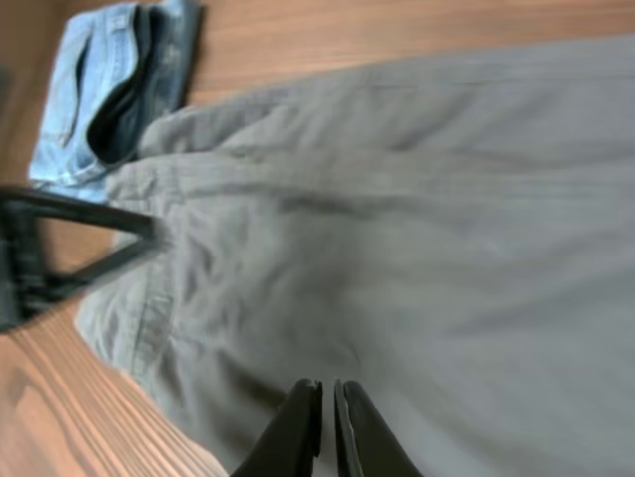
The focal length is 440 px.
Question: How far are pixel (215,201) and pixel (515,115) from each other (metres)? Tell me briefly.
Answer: Somewhere around 0.246m.

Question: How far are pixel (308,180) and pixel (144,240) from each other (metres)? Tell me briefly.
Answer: Somewhere around 0.137m.

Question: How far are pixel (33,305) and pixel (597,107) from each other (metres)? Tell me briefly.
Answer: Somewhere around 0.295m.

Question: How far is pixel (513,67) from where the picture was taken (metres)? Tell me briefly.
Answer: Roughly 0.255m from the viewpoint.

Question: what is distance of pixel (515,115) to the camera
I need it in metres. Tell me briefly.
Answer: Its depth is about 0.249m.

